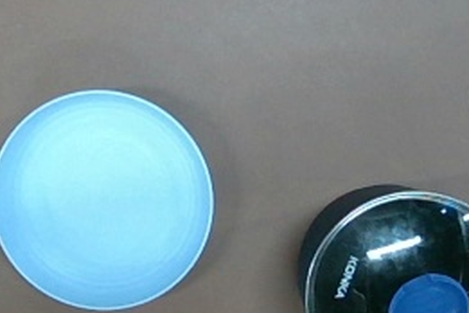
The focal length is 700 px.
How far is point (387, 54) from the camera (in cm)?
61.8
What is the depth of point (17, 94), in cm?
63.1
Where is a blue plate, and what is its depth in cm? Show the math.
Location: (103, 187)
Opposite edges: (102, 90), (102, 308)
Apparent size = 308 - 90 = 218 px
True size ≈ 19.7 cm
Depth = focal length * true size / apparent size = 700 * 19.7 / 218 = 63.3 cm
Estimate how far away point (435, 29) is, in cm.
61.4
